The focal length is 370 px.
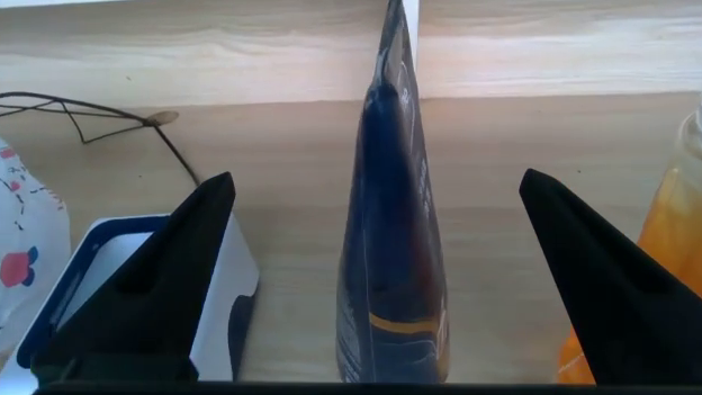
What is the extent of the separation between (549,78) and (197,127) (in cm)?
44.0

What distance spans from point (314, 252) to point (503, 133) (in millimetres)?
243

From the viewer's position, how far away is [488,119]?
1.346 feet

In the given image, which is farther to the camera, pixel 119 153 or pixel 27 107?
pixel 27 107

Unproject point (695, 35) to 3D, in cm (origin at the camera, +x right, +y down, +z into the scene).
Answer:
(37.3, -17.6, 39.4)

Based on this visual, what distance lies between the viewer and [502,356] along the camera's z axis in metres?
0.211

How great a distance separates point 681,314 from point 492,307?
0.175 m

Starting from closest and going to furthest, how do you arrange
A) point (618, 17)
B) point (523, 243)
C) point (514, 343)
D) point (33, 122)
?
point (514, 343) < point (523, 243) < point (618, 17) < point (33, 122)

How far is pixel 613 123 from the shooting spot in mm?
386

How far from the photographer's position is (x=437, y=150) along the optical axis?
374 millimetres

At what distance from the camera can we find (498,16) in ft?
1.333

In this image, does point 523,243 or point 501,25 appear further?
point 501,25

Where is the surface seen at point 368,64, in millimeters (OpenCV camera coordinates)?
(23, -176, 485)

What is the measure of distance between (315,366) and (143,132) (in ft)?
1.300

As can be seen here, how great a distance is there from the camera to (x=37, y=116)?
0.528 m

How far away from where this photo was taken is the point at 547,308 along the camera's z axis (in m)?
0.232

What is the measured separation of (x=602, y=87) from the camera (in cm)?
44.3
